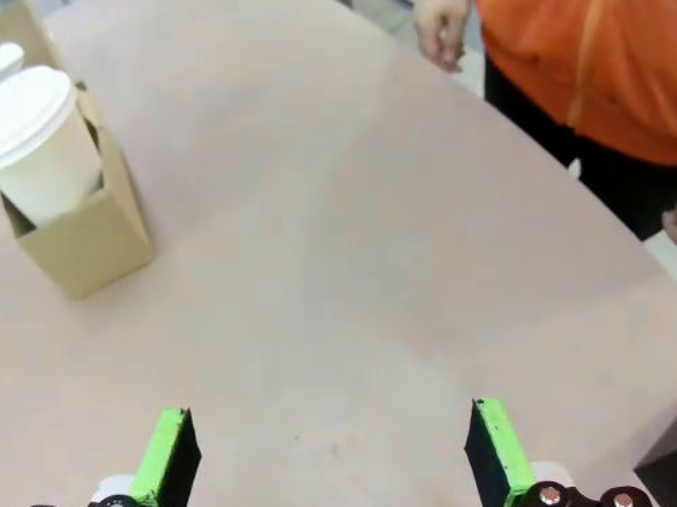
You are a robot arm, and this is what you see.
(1) Tell me the distance from the viewpoint to the carrier @ (x=88, y=246).
Solution: 347 millimetres
(2) Work out how far the carrier @ (x=88, y=246) is from point (x=517, y=410).
Solution: 337 millimetres
(3) Less than 200 millimetres from the camera: is that where point (x=438, y=395) is?
Solution: no
(4) Tell me the distance from the camera to point (x=81, y=433).
Solution: 313 millimetres
(5) From this vantage point, how far off is point (x=18, y=313)?
Solution: 376 millimetres
(6) Given 200 millimetres, is point (x=301, y=478) nearer the camera than that?
Solution: no
(7) Compute the depth of point (x=517, y=410) in camera coordinates.
Solution: 305 millimetres
